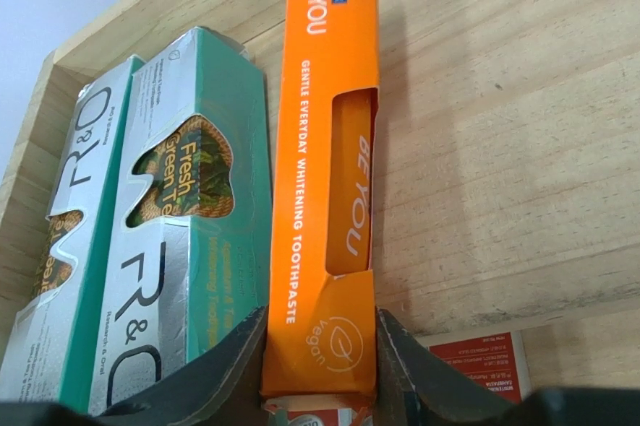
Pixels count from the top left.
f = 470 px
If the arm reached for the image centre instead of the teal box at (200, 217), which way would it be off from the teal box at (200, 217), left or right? right
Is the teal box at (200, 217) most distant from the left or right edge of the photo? right
